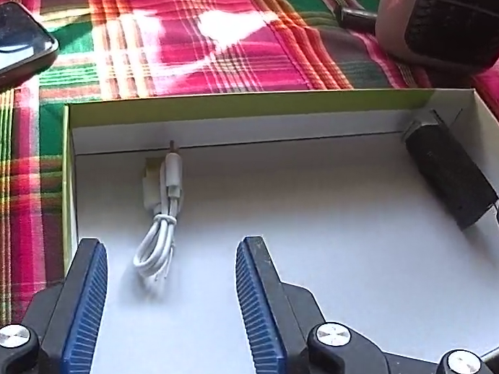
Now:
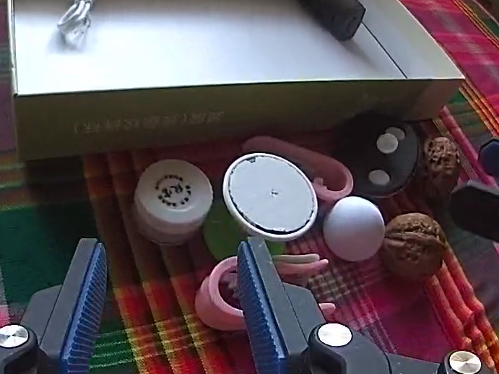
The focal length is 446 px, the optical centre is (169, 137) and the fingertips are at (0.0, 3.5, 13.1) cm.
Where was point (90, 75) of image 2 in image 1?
[177, 344]
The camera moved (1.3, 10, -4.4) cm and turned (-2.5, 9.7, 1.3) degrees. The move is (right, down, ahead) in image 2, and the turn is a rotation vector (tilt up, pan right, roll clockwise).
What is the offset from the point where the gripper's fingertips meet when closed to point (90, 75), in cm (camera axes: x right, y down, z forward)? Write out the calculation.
Same point in image 1: (177, 344)
Lens distortion: noticeable, but triangulation still works here
Without the rotation = (177, 344) rotated by (2.5, -9.7, -1.3) degrees = (106, 323)
Parallax in y = 323 − 75 = 248 px
Pixels from centre = 323 − 137 = 186 px
Depth = (focal length × move down − pixels from centre × move ahead) ÷ parallax = (446 × 10 − 186 × (-4.4)) ÷ 248 = (4460 − (-818.4)) ÷ 248 = 5278.4 ÷ 248 = 21.3 cm
Right of the camera = (x − centre x) × depth ÷ focal length = (90 − 169) × 21.3 ÷ 446 = -3.8 cm
Down from the camera = (y − centre y) × depth ÷ focal length = (75 − 137) × 21.3 ÷ 446 = -3.0 cm
Offset = (right, down, depth) − fingertips = (-3.8, -3.0, 21.3) − (0.0, 3.5, 13.1) = (-3.8, -6.5, 8.2) cm
Would closing now pinch that exact spot? no
